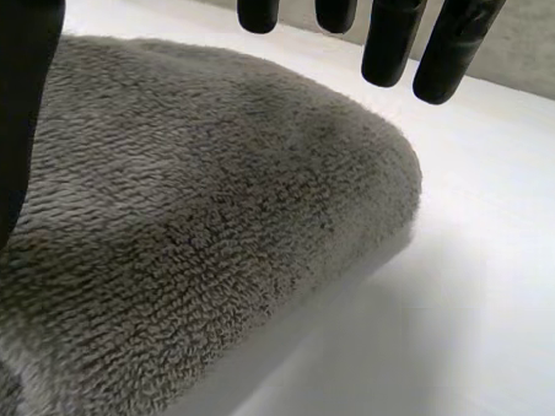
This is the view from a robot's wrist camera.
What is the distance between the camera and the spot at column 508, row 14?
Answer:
Approximately 59.6 cm
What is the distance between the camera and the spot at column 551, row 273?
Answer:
Approximately 28.0 cm
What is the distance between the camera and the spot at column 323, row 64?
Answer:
Approximately 58.4 cm
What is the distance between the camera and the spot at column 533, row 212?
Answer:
Approximately 33.7 cm
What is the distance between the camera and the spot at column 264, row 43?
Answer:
Approximately 63.7 cm
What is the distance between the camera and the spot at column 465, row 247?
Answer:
Approximately 28.9 cm
